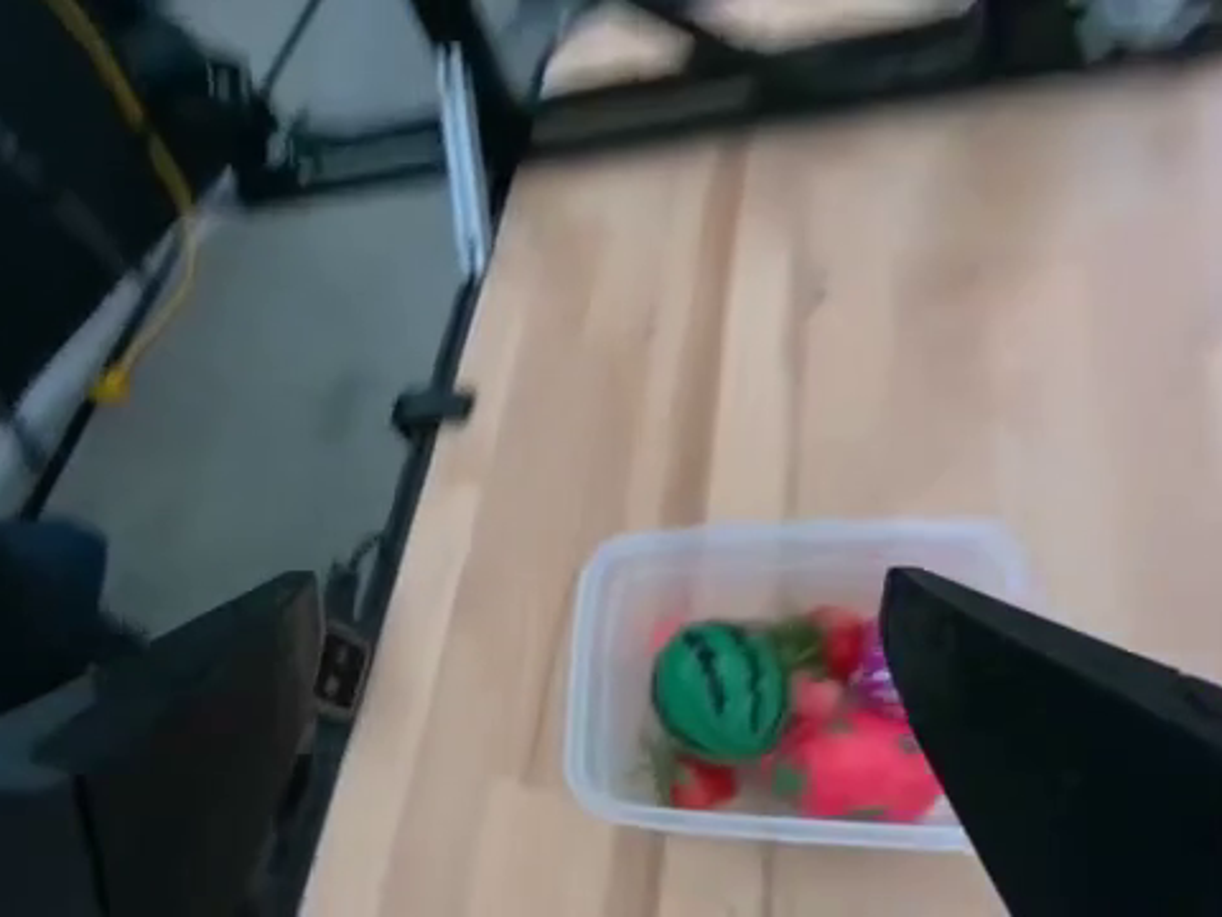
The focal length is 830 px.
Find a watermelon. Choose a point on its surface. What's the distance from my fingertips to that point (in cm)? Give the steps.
Where the fingertips would meet: pixel (600, 603), depth ≈ 10.9 cm
Watermelon: pixel (716, 671), depth ≈ 33.2 cm
Ahead = object depth − fingertip depth = 33.2 − 10.9 = 22.3 cm
Right of the fingertips ≈ 6.8 cm
Down from the fingertips ≈ 6.5 cm
Total distance = √(ahead² + right² + down²) = √(22.3² + 6.8² + 6.5²) = 24.2 cm
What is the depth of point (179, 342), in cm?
208.3
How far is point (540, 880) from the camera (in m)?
0.386
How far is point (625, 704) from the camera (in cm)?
40.4
